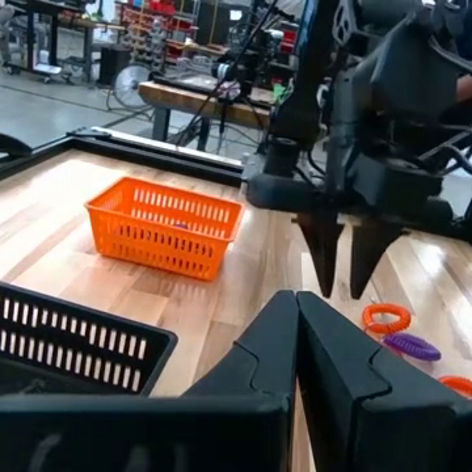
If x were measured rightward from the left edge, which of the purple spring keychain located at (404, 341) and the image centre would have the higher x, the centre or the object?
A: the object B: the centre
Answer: A
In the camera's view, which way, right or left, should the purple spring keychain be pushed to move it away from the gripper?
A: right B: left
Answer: A
